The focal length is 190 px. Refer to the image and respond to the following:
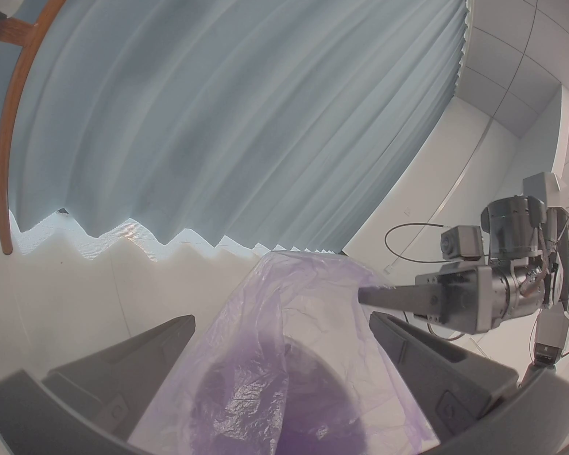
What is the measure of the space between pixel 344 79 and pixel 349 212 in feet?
3.628

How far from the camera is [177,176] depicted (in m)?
0.454

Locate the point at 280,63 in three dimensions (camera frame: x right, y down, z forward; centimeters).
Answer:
(-0.7, -42.2, 39.1)

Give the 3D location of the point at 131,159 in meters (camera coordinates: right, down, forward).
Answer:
(-0.342, -0.152, 0.334)

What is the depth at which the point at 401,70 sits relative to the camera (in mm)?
693

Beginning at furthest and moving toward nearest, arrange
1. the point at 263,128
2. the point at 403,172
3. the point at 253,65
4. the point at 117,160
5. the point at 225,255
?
1. the point at 403,172
2. the point at 225,255
3. the point at 263,128
4. the point at 253,65
5. the point at 117,160

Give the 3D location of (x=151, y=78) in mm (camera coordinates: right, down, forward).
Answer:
(-239, -270, 238)

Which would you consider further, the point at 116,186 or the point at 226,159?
the point at 226,159

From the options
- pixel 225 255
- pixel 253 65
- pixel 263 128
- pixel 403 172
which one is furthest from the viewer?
pixel 403 172

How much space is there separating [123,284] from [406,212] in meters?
2.471

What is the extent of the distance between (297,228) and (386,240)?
1520 millimetres

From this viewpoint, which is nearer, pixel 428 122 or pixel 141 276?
pixel 141 276

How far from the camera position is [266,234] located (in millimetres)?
910

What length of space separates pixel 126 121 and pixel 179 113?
0.113m

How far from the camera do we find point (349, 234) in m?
2.063

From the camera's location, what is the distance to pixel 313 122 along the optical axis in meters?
0.623

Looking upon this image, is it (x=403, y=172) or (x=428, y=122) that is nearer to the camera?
(x=428, y=122)

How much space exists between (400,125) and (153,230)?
152.1cm

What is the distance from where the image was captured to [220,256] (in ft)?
2.355

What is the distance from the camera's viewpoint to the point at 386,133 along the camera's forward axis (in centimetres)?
104.1

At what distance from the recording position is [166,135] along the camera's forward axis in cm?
34.3

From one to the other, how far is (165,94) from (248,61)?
227 mm

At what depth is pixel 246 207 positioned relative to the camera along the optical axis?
2.286ft
